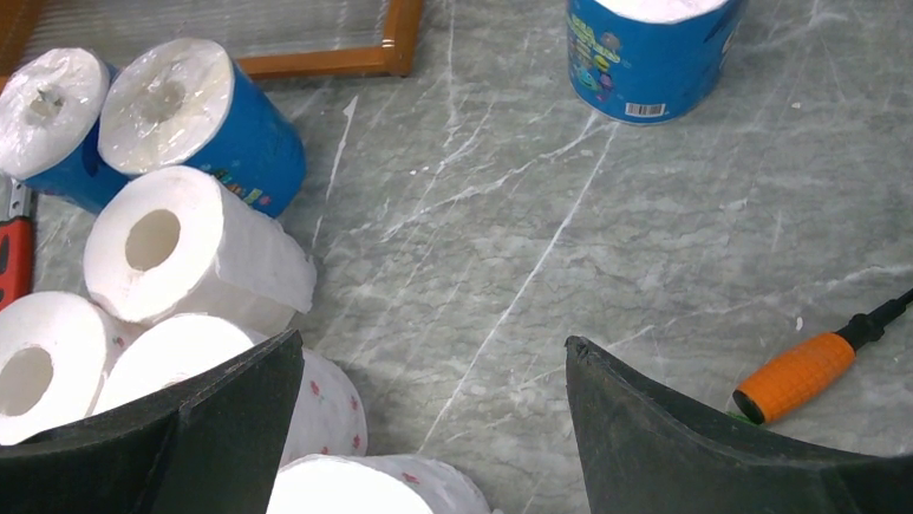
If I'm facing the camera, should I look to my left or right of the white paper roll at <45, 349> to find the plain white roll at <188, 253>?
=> Left.
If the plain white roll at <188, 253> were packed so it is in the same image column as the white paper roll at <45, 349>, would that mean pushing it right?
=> No.
